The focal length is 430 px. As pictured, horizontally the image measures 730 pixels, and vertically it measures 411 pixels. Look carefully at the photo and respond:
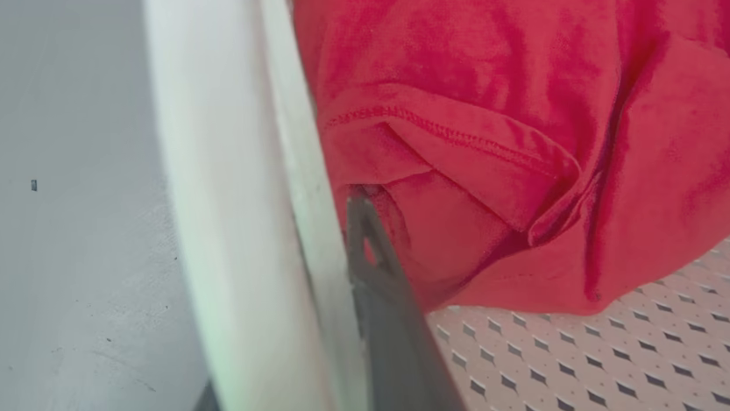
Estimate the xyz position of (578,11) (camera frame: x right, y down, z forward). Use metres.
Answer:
(0.107, -0.097, 0.211)

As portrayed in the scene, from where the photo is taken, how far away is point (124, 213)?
0.399m

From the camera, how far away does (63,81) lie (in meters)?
0.380

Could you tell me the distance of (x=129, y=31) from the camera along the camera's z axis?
38.9 centimetres

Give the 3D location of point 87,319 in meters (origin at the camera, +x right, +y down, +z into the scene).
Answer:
(-0.266, 0.110, 0.399)

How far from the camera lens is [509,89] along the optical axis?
22.2 centimetres

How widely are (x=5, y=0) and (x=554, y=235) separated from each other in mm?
501

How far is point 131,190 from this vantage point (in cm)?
39.8

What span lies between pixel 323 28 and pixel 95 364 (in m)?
0.392

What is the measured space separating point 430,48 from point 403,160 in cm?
5.9

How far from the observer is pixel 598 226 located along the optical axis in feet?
0.752

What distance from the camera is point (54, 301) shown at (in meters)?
0.393

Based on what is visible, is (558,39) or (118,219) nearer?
(558,39)

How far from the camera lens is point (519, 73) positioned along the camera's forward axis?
221 mm

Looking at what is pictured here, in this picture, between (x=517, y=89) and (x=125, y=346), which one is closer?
(x=517, y=89)

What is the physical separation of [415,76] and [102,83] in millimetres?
330

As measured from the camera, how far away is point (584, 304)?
0.221 meters

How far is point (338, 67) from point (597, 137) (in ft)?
0.452

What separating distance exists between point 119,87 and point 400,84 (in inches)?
12.41

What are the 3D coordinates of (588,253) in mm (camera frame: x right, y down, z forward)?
(118, 25, 232)

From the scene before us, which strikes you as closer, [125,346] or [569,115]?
[569,115]
